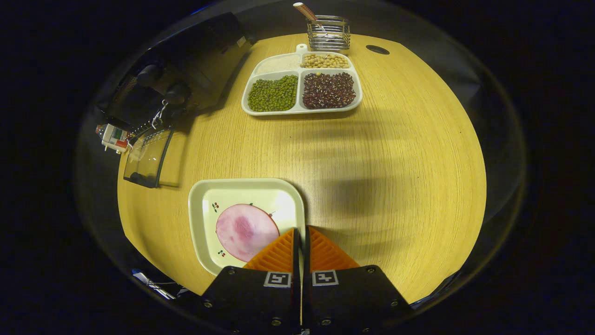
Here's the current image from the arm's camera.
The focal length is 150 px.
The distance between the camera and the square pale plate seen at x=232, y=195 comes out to 16 cm.
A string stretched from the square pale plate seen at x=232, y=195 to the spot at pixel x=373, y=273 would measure 16 cm.
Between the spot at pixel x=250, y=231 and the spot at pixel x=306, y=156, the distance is 11 cm.
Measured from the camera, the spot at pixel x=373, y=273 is 6 cm away.
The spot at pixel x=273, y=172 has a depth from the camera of 16 cm.
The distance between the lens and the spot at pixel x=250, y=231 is 15 cm.
